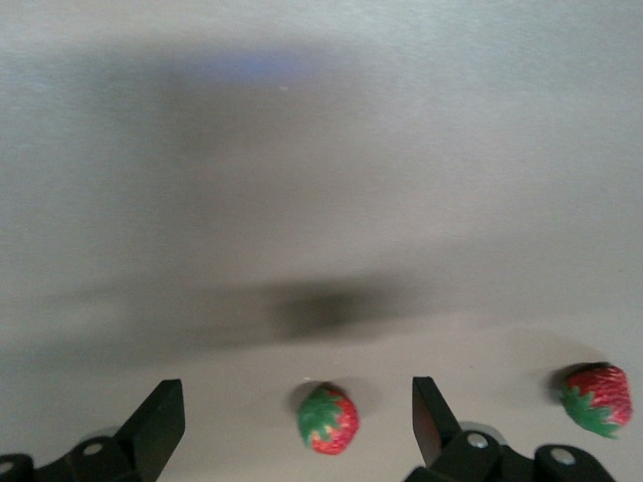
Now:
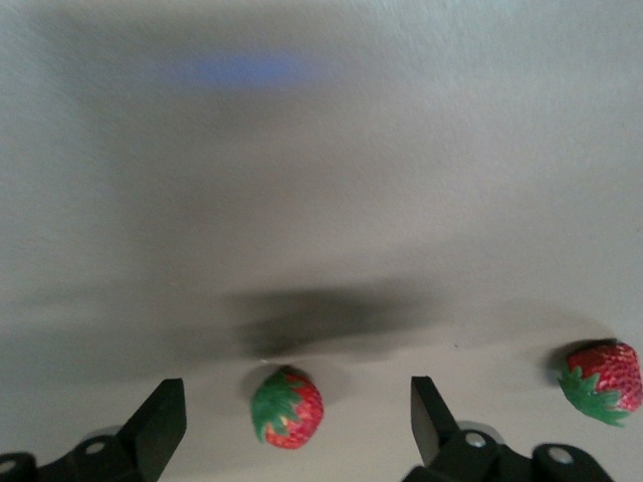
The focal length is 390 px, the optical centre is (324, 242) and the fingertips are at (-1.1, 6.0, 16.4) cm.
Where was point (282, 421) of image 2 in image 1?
[326, 429]
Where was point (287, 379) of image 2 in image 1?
[329, 394]
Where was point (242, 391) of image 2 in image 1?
[288, 404]
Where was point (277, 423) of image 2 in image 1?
[322, 431]
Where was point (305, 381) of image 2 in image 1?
[344, 395]
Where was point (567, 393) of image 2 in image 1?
[567, 409]
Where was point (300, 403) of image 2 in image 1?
[341, 414]
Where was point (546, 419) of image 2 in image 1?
[549, 432]
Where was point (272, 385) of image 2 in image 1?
[317, 399]
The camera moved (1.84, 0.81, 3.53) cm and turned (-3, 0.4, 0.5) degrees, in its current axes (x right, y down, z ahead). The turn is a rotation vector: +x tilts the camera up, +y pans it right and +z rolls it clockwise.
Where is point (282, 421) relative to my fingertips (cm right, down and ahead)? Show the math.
Same point in image 1: (326, 429)
Lens distortion: small
Without the rotation = (326, 429) rotated by (3, -0.4, -0.5) degrees = (325, 404)
Parallax in x = 325 - 282 = 43 px
Pixels from centre = 325 - 324 = 1 px
Depth = (focal length * move right - pixels from centre * move ahead) / parallax = (390 * 1.84 - 1 * 3.53) / 43 = (717.6 - 3.53) / 43 = 714.07 / 43 = 16.6 cm
Right of the camera = (x - centre x) * depth / focal length = (282 - 324) * 16.6 / 390 = -1.8 cm
Down from the camera = (y - centre y) * depth / focal length = (421 - 242) * 16.6 / 390 = 7.6 cm
From the fingertips = (right, down, depth) - fingertips = (-1.8, 7.6, 16.6) - (-1.1, 6.0, 16.4) = (-0.7, 1.6, 0.2) cm
Between the fingers? maybe
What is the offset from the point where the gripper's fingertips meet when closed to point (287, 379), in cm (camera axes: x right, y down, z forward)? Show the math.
Same point in image 1: (329, 394)
Lens distortion: small
Without the rotation = (329, 394) rotated by (3, -0.4, -0.5) degrees = (327, 371)
Parallax in x = 327 - 287 = 40 px
Pixels from centre = 327 - 324 = 3 px
Depth = (focal length * move right - pixels from centre * move ahead) / parallax = (390 * 1.84 - 3 * 3.53) / 40 = (717.6 - 10.59) / 40 = 707.01 / 40 = 17.7 cm
Right of the camera = (x - centre x) * depth / focal length = (287 - 324) * 17.7 / 390 = -1.7 cm
Down from the camera = (y - centre y) * depth / focal length = (379 - 242) * 17.7 / 390 = 6.2 cm
From the fingertips = (right, down, depth) - fingertips = (-1.7, 6.2, 17.7) - (-1.1, 6.0, 16.4) = (-0.6, 0.2, 1.3) cm
Between the fingers? maybe
